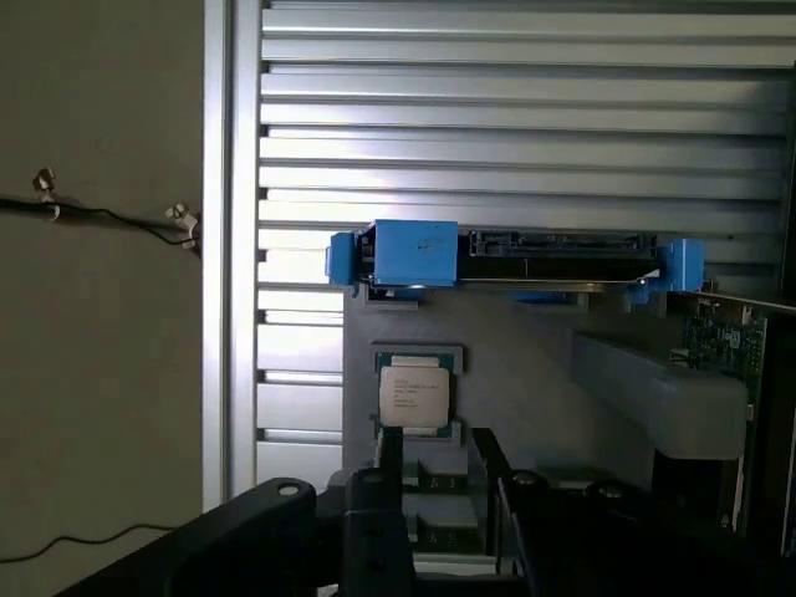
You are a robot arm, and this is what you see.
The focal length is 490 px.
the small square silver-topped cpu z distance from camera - 29.2 cm.
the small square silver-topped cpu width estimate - 4.2 cm.
